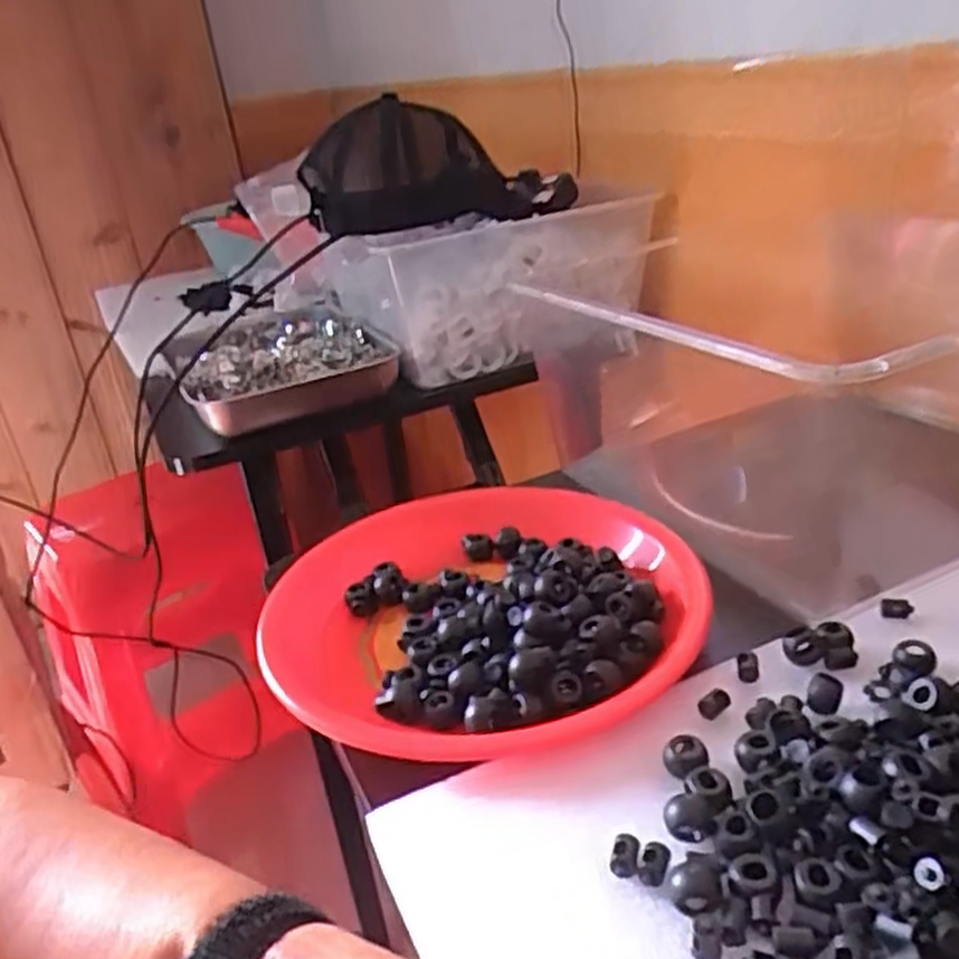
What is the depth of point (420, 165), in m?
0.773
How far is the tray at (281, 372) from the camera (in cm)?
84.1
